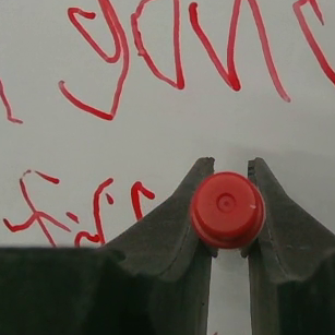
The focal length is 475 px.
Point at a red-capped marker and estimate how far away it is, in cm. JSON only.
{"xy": [226, 210], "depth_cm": 9.8}
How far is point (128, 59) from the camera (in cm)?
16.9
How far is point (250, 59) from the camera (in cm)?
15.9
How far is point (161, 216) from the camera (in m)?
0.095
